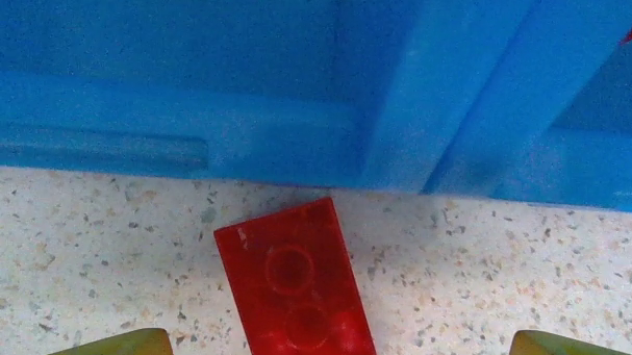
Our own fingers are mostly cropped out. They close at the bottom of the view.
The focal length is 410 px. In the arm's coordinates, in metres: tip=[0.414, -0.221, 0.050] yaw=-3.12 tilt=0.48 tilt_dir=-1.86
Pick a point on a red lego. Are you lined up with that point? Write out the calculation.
Red lego: at (304, 324)
Going straight down, the gripper lands at: (329, 330)
Offset right in the picture ≈ -0.007 m
Offset up in the picture ≈ 0.002 m
Picture right, in the arm's axes = (cos(yaw), sin(yaw)) = (cos(-3.12), sin(-3.12)) = (-1.000, -0.022)
Picture up, in the arm's axes = (-sin(yaw), cos(yaw)) = (0.022, -1.000)
Move = offset right · picture right + offset up · picture up = -0.007 · (-1.000, -0.022) + 0.002 · (0.022, -1.000) = (0.007, -0.002) m
Target = tip + move = (0.414, -0.221) + (0.007, -0.002) = (0.421, -0.223) m
Length of the move = √(0.007² + (-0.002)²) = 0.007 m
Lined up (within 0.02 m)? 0.007 < 0.02, so yes
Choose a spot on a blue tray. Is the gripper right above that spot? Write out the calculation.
Blue tray: at (208, 121)
Going straight down, the gripper lands at: (329, 330)
Offset right in the picture ≈ -0.025 m
Offset up in the picture ≈ 0.049 m
Picture right, in the arm's axes = (cos(yaw), sin(yaw)) = (cos(-3.12), sin(-3.12)) = (-1.000, -0.022)
Picture up, in the arm's axes = (-sin(yaw), cos(yaw)) = (0.022, -1.000)
Move = offset right · picture right + offset up · picture up = -0.025 · (-1.000, -0.022) + 0.049 · (0.022, -1.000) = (0.026, -0.048) m
Target = tip + move = (0.414, -0.221) + (0.026, -0.048) = (0.440, -0.269) m
Length of the move = √(0.026² + (-0.048)²) = 0.055 m
Lined up (within 0.02 m)? 0.055 ≥ 0.02, so no
